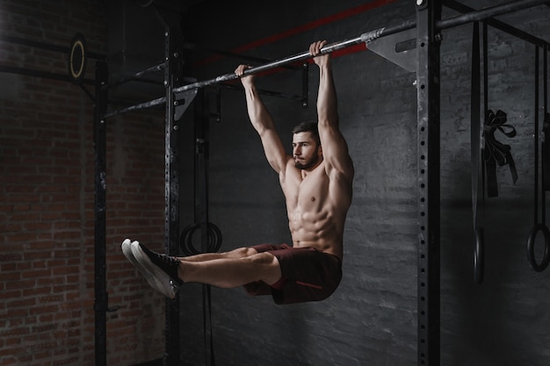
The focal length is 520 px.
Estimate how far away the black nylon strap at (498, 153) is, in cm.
228.7
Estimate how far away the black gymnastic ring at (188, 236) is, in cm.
347.7
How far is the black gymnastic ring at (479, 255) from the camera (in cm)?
208.4
